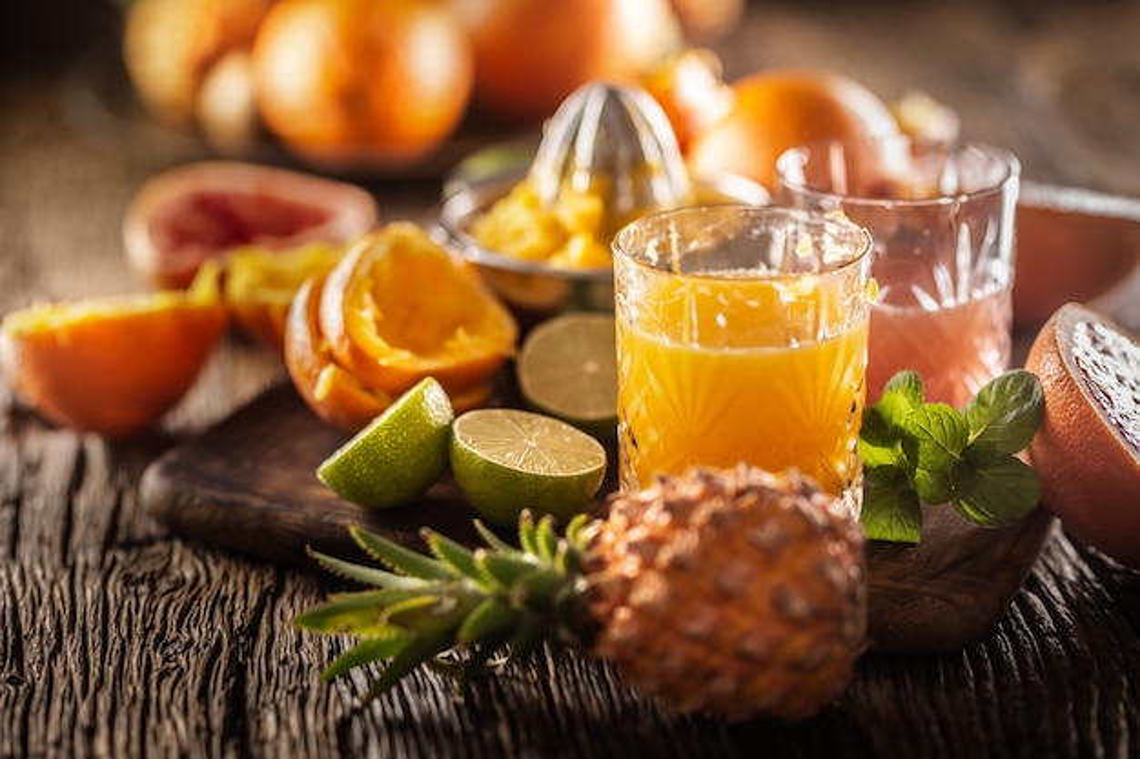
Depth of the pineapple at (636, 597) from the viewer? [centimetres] 64.9 centimetres from the camera.
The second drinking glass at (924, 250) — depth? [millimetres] Somewhere near 816 millimetres.
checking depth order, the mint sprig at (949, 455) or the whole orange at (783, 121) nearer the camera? The mint sprig.
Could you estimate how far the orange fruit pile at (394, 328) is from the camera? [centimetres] Looks like 84.4 centimetres.
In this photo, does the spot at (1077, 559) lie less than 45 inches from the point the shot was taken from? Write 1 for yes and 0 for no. 1
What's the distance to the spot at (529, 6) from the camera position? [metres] 1.161 metres from the camera.
